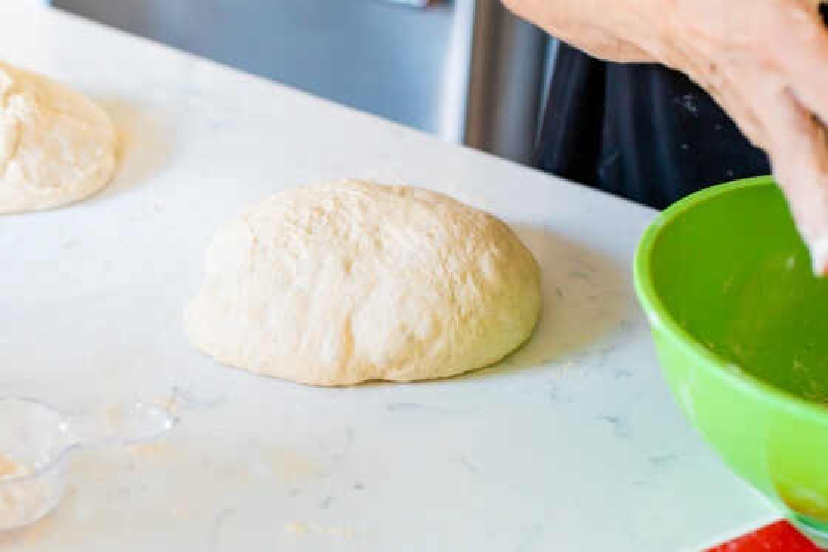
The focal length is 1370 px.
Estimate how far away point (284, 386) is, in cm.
84.6
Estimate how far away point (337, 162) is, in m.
1.091
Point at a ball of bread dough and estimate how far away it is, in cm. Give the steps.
Pixel: (364, 287)
Opposite edges: (198, 293), (538, 281)
Span in pixels = √((538 − 198)² + (293 − 281)²) = 340 px
True span ≈ 21.5 cm
Depth = focal length × true span / span in pixels = 1370 × 21.5 / 340 = 86.6 cm
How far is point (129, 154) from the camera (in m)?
1.099
